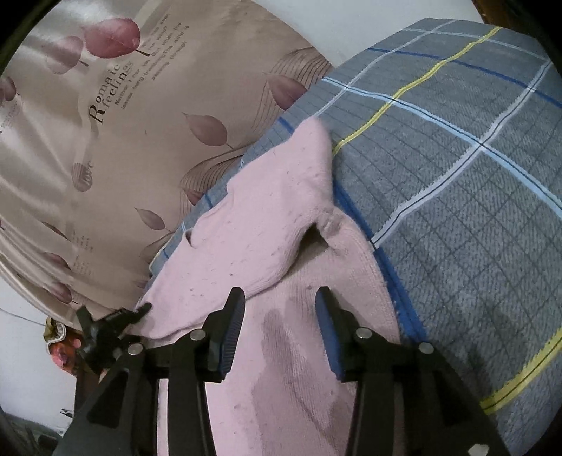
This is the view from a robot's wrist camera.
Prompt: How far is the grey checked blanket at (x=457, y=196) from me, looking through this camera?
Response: Maybe 8.9 cm.

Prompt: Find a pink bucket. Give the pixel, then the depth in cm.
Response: I don't see the pink bucket anywhere in the frame.

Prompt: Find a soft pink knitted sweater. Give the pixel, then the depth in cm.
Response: (x=267, y=225), 19.5 cm

